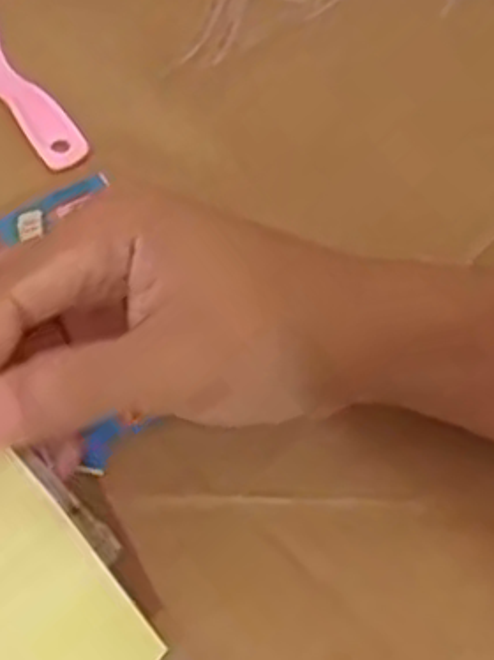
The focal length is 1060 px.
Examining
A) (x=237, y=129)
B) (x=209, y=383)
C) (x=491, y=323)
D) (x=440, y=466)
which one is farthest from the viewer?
(x=237, y=129)

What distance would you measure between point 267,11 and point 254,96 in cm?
5.0

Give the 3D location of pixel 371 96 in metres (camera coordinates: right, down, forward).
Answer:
(0.056, -0.105, 0.474)

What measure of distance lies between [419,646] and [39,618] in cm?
12.5

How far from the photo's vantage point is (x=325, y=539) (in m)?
0.37

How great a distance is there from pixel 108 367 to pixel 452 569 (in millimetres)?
149

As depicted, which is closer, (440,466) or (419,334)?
(419,334)

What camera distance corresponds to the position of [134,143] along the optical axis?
0.44m

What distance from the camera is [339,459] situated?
384mm

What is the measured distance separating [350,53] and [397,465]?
193mm

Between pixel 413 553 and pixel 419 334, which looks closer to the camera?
pixel 419 334

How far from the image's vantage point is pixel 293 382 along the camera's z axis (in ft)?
1.01

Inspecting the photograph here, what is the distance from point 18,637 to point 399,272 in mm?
154

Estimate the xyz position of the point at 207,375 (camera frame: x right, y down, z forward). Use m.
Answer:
(-0.011, 0.012, 0.300)

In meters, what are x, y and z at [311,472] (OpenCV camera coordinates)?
(0.022, 0.048, 0.381)

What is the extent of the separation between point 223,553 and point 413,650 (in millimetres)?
66

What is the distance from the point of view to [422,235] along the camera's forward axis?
44.9cm

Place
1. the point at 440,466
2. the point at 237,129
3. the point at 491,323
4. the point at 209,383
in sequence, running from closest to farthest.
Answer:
the point at 209,383 → the point at 491,323 → the point at 440,466 → the point at 237,129

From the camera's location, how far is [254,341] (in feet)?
0.99

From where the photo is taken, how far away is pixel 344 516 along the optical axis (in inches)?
14.80

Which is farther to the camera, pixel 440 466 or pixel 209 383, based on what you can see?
pixel 440 466

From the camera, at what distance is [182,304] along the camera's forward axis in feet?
0.98

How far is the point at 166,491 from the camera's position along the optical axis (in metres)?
0.37
